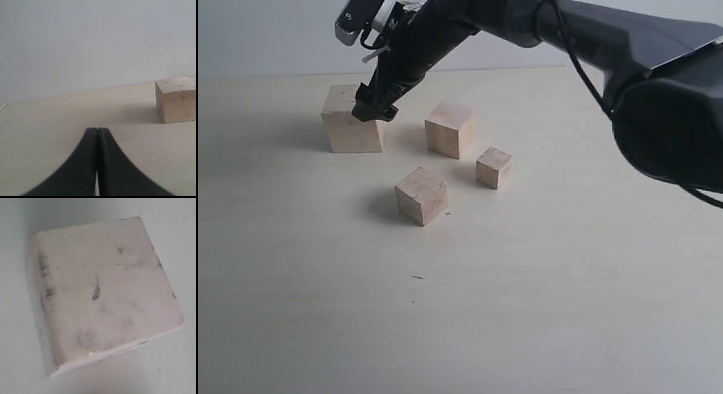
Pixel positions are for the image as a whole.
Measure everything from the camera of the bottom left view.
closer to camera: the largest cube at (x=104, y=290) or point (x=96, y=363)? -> The largest cube at (x=104, y=290).
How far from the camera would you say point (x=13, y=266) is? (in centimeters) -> 24.4 cm.
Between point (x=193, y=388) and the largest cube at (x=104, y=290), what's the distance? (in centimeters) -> 13.5 cm.
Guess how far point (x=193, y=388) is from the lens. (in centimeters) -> 24.7 cm.
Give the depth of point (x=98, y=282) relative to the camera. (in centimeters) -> 16.7 cm.
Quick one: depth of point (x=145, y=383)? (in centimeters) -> 23.9 cm.
